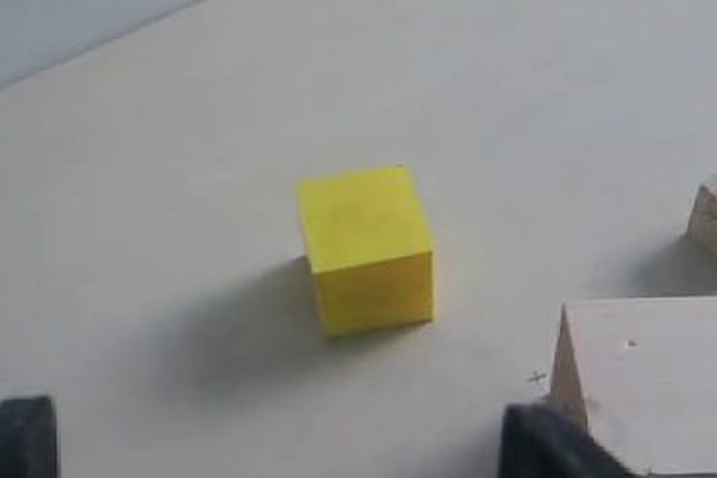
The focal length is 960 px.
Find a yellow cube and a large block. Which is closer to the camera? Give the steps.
Yellow cube: pixel (365, 228), depth ≈ 47.8 cm
Large block: pixel (678, 384), depth ≈ 38.0 cm
Compare the depths: 38.0 < 47.8
Closer: large block
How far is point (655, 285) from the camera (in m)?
0.507
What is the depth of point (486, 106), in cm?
60.6
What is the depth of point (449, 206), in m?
0.558
